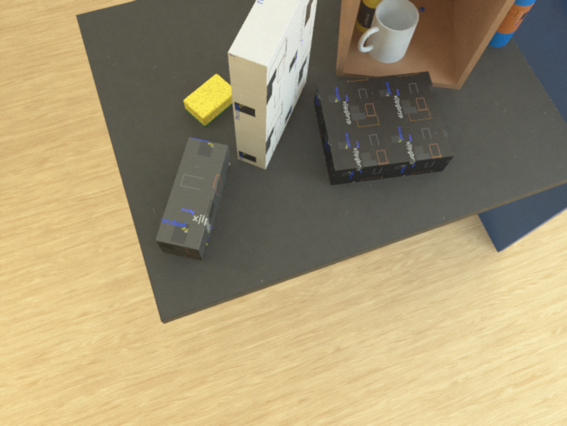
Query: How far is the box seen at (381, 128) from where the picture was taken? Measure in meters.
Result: The depth is 0.902 m.
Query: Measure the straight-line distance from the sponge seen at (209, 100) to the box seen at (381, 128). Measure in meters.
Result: Roughly 0.320 m.
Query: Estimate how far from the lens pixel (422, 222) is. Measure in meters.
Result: 0.909 m.
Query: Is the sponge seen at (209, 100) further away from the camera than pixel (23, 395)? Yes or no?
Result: No
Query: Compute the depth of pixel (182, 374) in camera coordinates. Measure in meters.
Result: It's about 1.401 m away.
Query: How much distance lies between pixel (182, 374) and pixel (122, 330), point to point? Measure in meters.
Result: Looks like 0.213 m.
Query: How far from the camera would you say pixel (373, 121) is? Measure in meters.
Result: Roughly 0.906 m from the viewpoint.
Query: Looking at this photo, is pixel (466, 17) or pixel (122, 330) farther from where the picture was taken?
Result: That would be pixel (122, 330).
